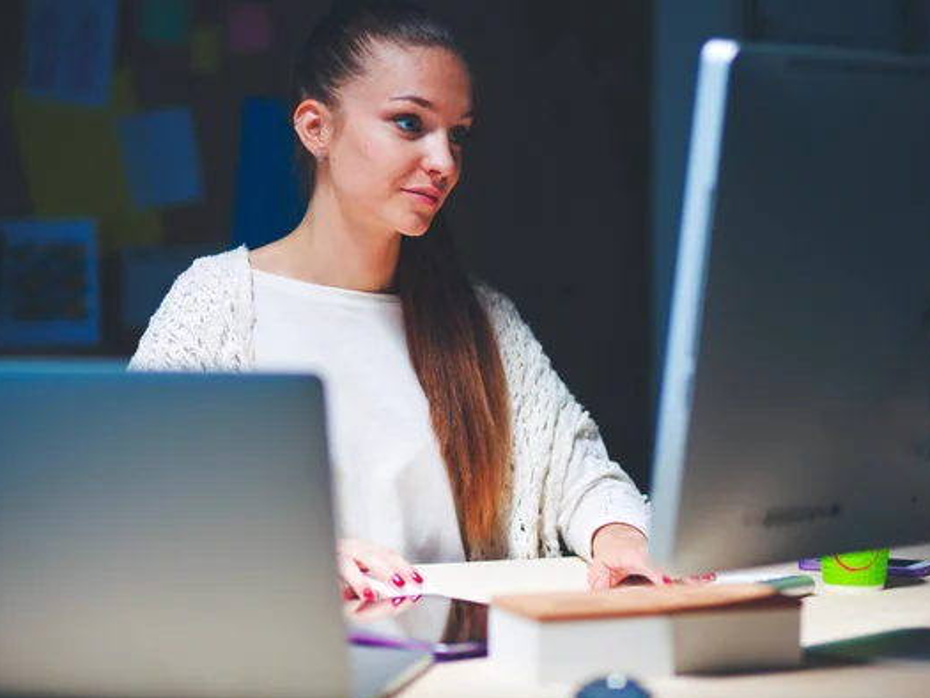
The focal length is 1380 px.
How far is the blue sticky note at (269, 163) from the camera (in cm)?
230.1
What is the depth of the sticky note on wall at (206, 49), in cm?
289.3
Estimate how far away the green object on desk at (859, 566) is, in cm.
138.5
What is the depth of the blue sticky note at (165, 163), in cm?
288.7
